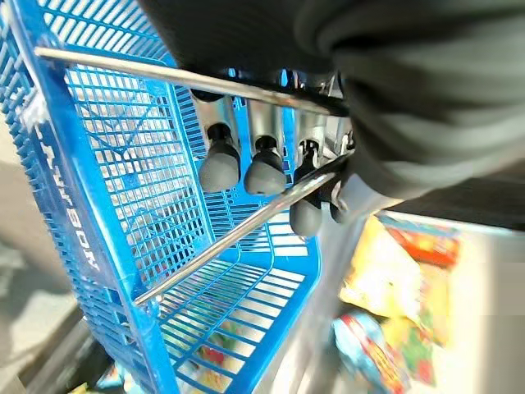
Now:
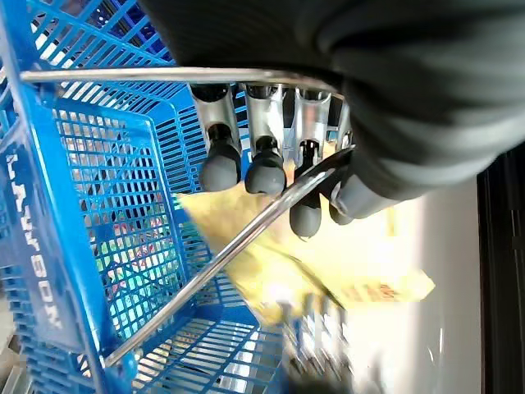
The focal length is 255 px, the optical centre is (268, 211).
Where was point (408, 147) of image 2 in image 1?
on the gripper
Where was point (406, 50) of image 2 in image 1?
on the gripper
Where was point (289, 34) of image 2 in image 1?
on the gripper
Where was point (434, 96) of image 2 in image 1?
on the gripper
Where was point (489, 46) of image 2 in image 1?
on the gripper
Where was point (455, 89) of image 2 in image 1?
on the gripper
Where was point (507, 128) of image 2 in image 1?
on the gripper
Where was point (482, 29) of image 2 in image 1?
on the gripper
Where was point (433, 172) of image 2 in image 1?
on the gripper
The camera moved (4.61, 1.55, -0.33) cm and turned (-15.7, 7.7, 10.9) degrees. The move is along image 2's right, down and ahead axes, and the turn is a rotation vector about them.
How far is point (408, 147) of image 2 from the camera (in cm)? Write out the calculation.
Match in image 1: it moves with the camera, so can't triangulate
Estimated depth ≈ 5.9 cm
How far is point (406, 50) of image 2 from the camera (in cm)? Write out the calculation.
Match in image 1: it moves with the camera, so can't triangulate
Estimated depth ≈ 4.5 cm
